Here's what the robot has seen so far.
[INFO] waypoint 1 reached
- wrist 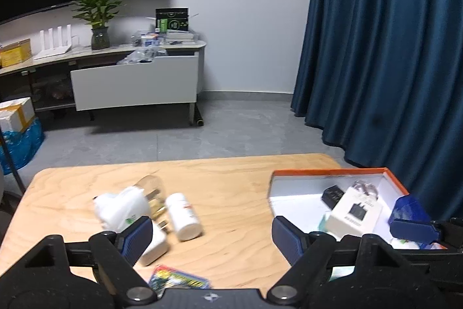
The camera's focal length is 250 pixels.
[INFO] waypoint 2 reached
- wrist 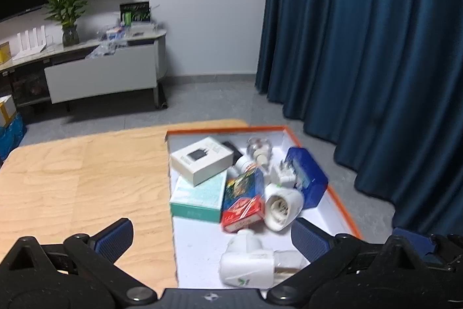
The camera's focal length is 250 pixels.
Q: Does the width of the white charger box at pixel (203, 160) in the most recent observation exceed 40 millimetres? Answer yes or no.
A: yes
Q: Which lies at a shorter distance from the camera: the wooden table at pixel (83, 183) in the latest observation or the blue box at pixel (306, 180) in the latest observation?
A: Pretty sure it's the blue box.
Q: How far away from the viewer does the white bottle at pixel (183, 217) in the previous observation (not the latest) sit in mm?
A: Roughly 278 millimetres from the viewpoint.
